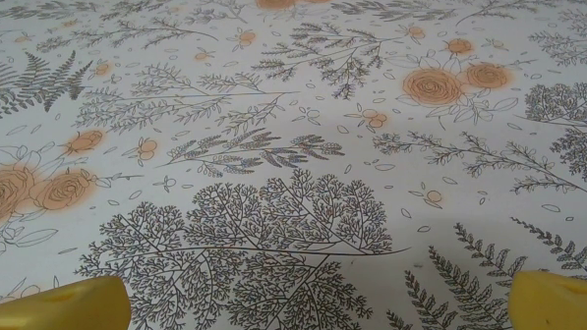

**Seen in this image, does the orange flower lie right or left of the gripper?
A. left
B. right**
B. right

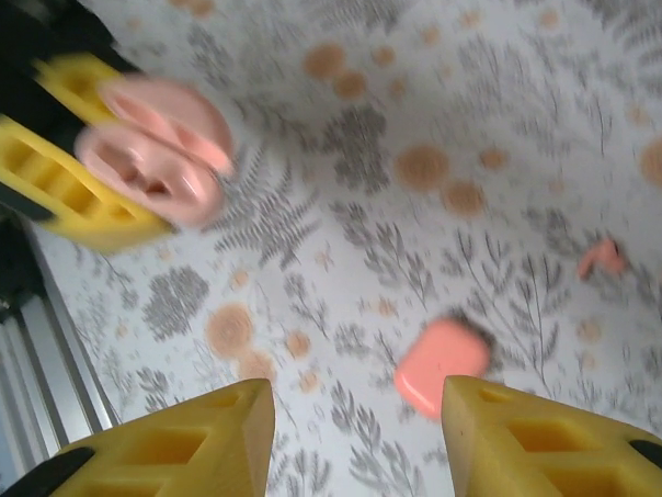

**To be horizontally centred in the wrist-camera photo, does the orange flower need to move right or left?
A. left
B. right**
B. right

